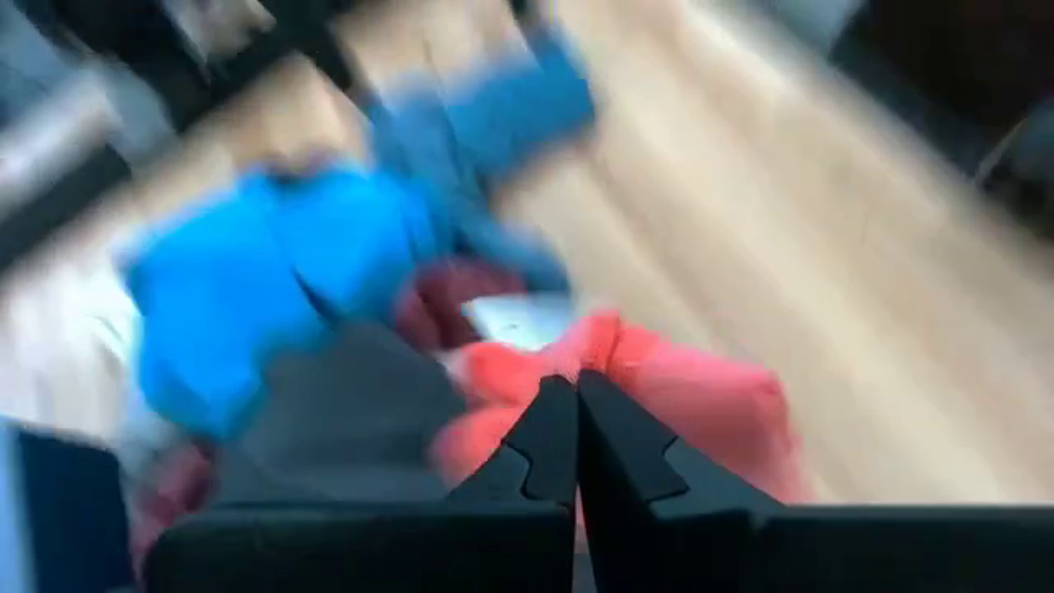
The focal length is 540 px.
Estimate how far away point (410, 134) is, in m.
0.365
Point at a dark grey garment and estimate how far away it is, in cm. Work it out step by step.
Pixel: (359, 402)
Opposite edges: (257, 414), (462, 411)
Span in pixels = √((462 - 257)² + (414 - 411)²) = 205 px
True span ≈ 9.3 cm
Depth = focal length · true span / span in pixels = 540 · 9.3 / 205 = 24.5 cm
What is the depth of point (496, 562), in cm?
3.5
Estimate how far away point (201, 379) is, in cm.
29.6
